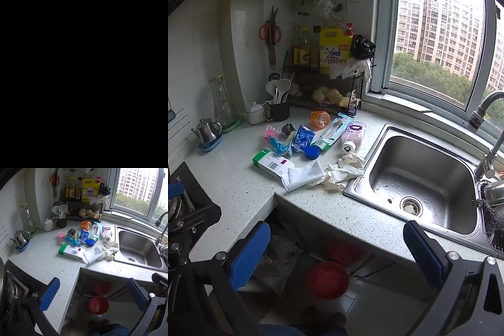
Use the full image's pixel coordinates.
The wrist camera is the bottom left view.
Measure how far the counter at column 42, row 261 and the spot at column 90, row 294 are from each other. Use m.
0.675 meters
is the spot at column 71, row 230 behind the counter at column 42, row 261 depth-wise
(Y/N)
Y
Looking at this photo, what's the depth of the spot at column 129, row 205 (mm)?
603 millimeters
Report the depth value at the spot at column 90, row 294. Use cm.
79.8 centimeters
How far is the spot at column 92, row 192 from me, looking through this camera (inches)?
18.7 inches
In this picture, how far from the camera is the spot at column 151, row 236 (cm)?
57.6 centimeters
